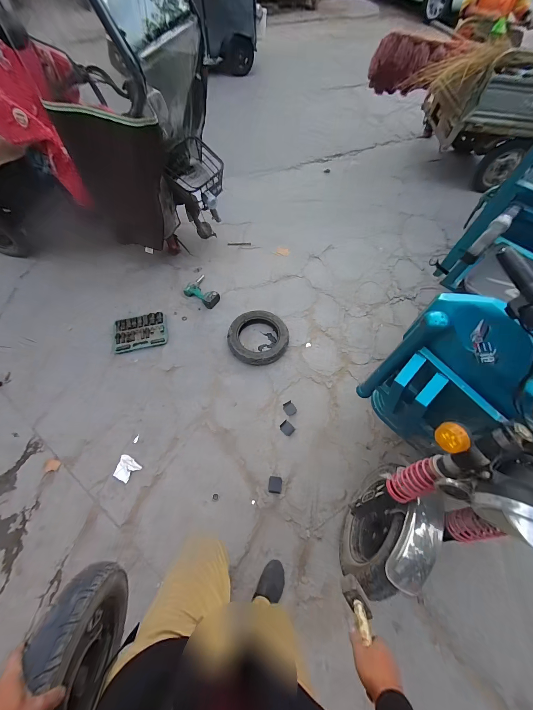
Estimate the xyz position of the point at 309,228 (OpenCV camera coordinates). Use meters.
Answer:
(0.358, -1.048, 2.178)

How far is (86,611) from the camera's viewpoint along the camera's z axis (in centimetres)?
53.1

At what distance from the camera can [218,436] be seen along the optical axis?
1365 mm

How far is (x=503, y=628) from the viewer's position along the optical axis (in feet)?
3.486

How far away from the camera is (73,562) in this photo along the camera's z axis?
43.11 inches

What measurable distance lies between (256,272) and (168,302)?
26.40 inches

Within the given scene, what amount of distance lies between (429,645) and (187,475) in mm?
1175

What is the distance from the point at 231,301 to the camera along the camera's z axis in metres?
1.747

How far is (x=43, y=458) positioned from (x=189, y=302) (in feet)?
3.704

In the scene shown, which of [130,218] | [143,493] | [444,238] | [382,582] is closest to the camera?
[382,582]

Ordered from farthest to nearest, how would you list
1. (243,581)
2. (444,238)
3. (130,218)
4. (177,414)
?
(444,238) → (130,218) → (177,414) → (243,581)

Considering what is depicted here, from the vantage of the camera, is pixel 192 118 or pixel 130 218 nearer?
pixel 192 118

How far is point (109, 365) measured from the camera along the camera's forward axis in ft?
5.035

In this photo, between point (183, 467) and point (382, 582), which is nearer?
point (382, 582)

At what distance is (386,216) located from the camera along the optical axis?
92.74 inches

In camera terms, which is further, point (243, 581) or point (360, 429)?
point (360, 429)

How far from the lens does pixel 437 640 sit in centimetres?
101.5

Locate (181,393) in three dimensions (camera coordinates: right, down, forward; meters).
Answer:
(-0.477, 0.217, 1.473)

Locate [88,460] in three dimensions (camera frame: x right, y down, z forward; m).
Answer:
(-0.876, 0.516, 1.288)

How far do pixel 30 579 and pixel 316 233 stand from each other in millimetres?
2581

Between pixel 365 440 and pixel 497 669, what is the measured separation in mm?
905

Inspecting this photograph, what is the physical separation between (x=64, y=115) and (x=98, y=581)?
1794 millimetres

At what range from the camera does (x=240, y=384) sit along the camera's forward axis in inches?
58.33
